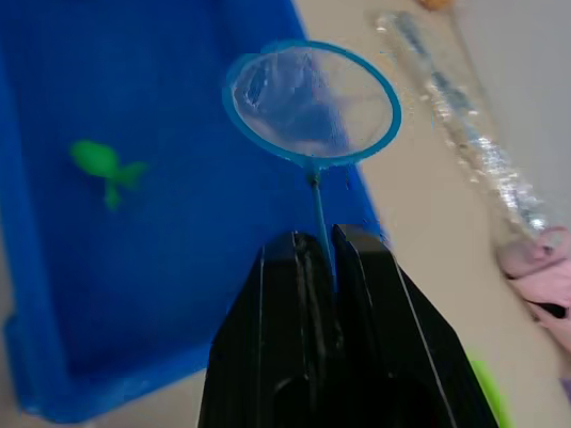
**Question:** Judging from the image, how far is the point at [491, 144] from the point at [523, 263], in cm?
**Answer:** Around 15.8cm

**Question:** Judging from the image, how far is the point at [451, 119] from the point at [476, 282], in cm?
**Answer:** Around 20.7cm

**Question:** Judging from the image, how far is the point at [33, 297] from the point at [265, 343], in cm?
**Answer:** Around 10.0cm

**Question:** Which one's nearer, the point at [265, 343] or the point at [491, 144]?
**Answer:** The point at [265, 343]

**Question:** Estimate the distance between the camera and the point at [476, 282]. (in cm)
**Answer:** Around 43.6cm

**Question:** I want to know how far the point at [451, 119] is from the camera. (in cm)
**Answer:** Around 51.5cm

